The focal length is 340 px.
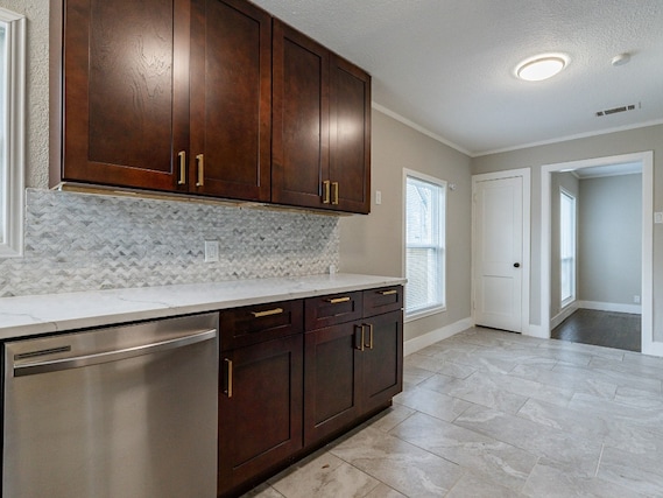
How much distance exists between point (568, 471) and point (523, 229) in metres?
3.36

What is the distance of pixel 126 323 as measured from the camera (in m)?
1.25

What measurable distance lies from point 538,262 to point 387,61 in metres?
3.35

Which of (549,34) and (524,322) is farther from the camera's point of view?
(524,322)

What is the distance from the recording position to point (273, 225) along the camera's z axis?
249 centimetres

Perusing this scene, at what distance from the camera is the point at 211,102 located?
1.78m

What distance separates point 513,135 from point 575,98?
3.60 feet

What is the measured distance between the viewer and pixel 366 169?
269 cm

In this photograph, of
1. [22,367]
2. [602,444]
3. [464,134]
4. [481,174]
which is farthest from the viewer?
[481,174]

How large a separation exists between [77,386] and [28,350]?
18 centimetres

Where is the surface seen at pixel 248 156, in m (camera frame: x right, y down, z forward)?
(-0.46, -0.51, 1.93)

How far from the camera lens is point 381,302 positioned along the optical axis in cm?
233

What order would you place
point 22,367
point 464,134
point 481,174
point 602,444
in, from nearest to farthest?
point 22,367, point 602,444, point 464,134, point 481,174

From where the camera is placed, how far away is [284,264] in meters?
2.57

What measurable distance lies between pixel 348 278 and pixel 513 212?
321cm

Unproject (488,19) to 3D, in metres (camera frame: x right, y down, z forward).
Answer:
(0.95, -1.38, 2.02)

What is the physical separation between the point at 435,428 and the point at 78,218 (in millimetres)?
2362

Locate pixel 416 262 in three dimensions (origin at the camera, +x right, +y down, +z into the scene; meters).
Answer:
(1.01, 0.17, 4.01)

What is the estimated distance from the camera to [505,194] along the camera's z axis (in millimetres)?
4688

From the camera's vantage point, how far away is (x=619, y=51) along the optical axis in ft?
7.52

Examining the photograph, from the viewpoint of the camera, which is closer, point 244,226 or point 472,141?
point 244,226

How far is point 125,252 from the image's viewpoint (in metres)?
1.82

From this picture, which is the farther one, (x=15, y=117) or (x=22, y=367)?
(x=15, y=117)
